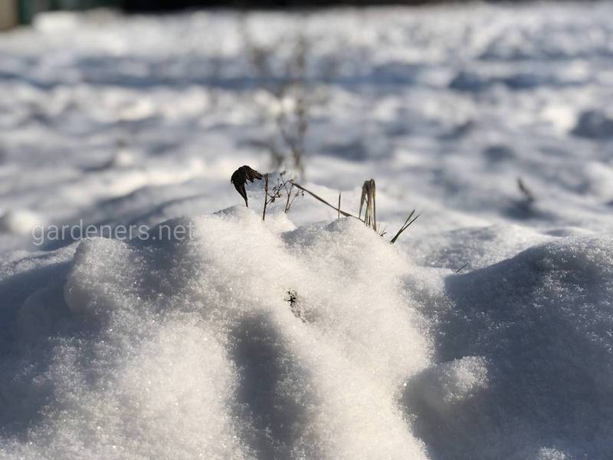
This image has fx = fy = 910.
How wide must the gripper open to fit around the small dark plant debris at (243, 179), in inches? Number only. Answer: 0.9
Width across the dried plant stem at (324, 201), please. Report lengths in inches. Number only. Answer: 0.1
